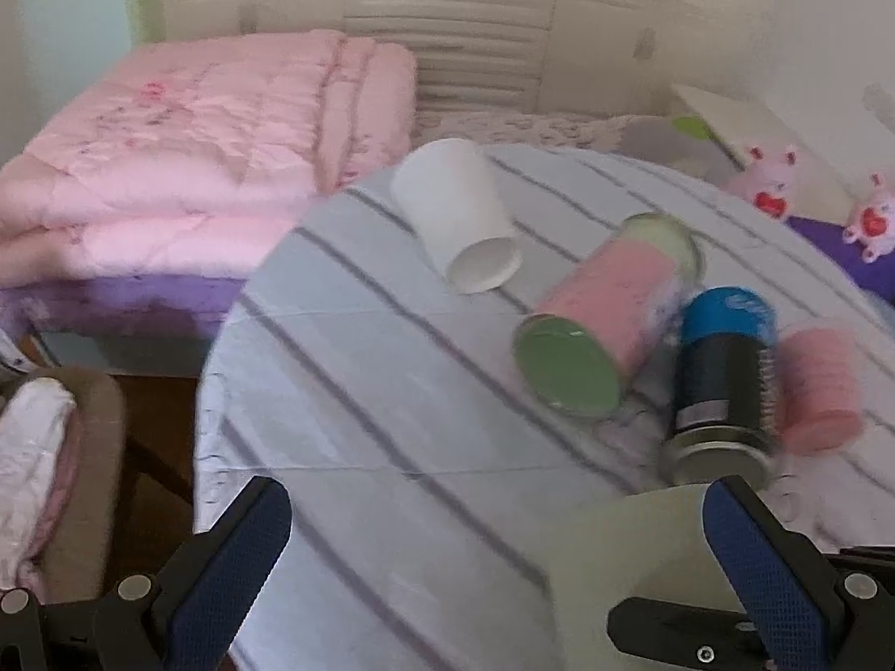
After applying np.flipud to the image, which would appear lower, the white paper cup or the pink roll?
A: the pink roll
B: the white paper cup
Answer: B: the white paper cup
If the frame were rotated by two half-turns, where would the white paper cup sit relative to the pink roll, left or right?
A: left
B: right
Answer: A: left
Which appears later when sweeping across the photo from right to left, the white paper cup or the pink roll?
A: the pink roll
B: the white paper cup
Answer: B: the white paper cup
